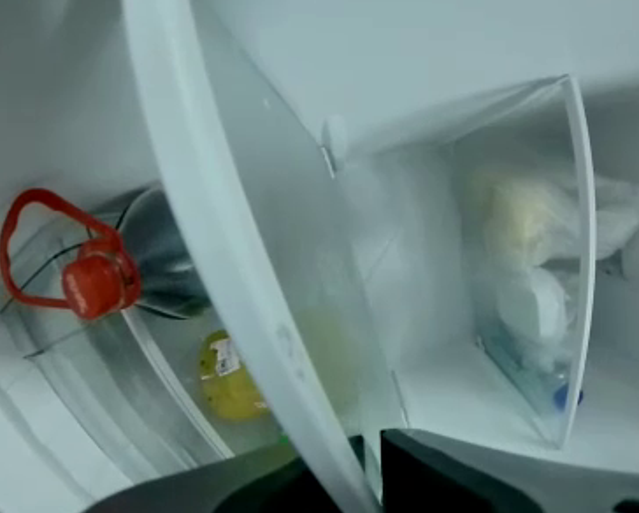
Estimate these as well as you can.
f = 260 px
Query: Can you estimate how far the surface at (474, 355) is from the surface at (459, 239)?
Result: about 0.226m
Query: distance camera the surface at (522, 289)
Result: about 0.274m
Query: Please tell me the depth of the surface at (474, 355) as seen from the camera.
Result: about 0.424m
Query: is the surface at (478, 88) more distant from the lens than the surface at (192, 362)
(Y/N)
Result: N
